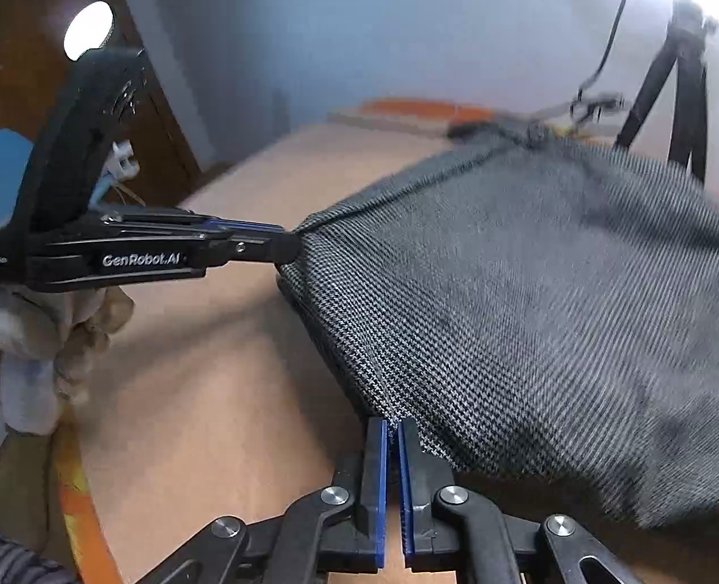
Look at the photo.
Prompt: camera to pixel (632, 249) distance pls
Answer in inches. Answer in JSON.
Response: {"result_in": 7.0}

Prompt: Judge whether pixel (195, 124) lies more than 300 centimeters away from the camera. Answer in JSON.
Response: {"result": false}

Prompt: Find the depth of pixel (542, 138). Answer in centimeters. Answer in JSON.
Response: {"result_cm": 25.6}

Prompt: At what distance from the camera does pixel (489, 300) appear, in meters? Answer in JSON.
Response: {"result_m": 0.169}

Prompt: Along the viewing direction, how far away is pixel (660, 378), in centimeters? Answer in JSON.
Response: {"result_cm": 11.5}

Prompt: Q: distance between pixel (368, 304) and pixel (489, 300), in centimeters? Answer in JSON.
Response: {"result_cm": 6.2}

